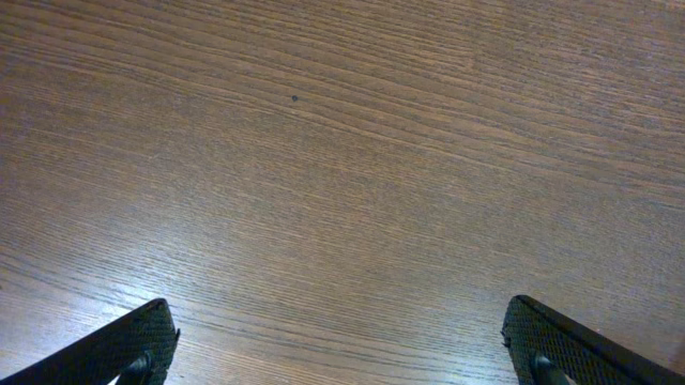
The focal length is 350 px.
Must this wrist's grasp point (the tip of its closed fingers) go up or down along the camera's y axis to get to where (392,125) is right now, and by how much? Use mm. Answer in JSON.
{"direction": "up", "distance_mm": 76}

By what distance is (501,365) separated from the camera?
0.241 meters

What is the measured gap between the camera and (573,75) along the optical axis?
20.0 cm

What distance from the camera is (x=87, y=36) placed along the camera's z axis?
21.9 cm

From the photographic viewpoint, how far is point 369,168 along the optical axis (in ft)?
0.724

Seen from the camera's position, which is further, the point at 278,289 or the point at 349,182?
the point at 278,289

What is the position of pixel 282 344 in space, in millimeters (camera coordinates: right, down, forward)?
(-45, 111, 253)

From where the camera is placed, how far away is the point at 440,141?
0.214 meters

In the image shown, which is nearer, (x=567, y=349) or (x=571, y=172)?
(x=567, y=349)

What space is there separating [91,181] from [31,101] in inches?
2.53

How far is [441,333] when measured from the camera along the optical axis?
24.0cm

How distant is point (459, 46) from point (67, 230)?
294 mm

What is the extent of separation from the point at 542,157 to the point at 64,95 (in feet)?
1.017

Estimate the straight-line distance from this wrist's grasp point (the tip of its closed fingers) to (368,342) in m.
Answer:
0.169

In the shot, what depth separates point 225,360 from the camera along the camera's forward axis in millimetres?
261

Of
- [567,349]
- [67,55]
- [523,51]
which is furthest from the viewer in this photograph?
[67,55]

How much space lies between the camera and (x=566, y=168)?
0.210m

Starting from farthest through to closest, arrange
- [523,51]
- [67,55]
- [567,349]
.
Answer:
[67,55] > [523,51] > [567,349]

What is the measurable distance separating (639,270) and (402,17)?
217mm

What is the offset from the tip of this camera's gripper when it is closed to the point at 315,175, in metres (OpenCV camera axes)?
(-0.017, -0.045, 0.130)

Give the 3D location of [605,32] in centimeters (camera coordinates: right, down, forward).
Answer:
(14.8, -9.1, 19.4)

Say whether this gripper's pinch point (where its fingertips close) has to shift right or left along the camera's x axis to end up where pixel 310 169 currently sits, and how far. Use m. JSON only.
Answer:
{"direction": "left", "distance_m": 0.020}

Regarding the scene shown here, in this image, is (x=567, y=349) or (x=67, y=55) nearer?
(x=567, y=349)

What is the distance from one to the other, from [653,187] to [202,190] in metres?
0.284

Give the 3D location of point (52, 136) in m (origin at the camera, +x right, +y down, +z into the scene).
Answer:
(-0.199, -0.039, 0.235)

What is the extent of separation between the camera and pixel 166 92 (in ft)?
0.729

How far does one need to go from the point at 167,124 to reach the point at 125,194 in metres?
0.059
